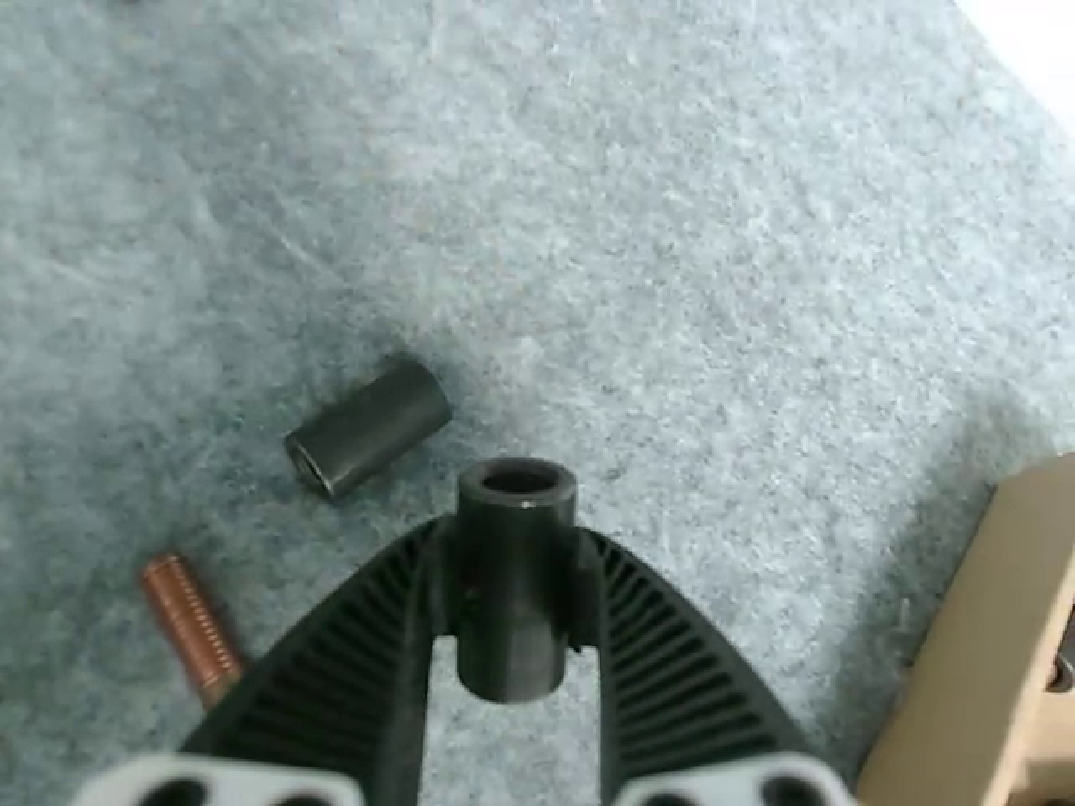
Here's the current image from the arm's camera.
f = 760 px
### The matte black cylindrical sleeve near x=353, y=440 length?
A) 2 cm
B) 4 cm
B)

